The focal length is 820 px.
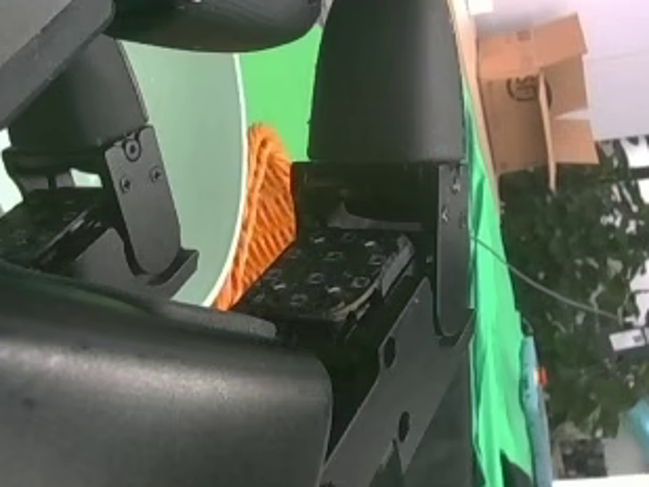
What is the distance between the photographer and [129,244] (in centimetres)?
17.3

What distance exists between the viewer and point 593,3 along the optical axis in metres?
2.395

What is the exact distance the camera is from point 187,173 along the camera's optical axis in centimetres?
34.6

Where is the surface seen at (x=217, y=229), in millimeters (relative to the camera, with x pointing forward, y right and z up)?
(341, -44, 6)

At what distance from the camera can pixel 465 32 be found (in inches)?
87.50

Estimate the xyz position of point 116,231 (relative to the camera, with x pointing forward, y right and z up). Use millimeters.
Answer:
(171, -43, 3)

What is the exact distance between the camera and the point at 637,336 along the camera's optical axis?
4.280ft

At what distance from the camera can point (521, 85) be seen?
7.665ft

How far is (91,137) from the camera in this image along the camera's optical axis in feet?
0.556

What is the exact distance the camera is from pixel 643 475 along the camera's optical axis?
192.5 cm

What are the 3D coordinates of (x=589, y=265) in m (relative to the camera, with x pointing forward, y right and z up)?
(4.466, 1.451, -0.117)

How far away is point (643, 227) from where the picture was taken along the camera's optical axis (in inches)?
174.62
